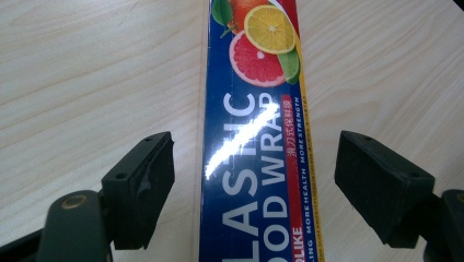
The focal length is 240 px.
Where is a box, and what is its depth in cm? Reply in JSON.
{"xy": [259, 226], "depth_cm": 8.9}
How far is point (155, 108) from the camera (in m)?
0.15
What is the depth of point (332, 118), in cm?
17.8
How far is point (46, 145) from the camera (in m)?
0.13
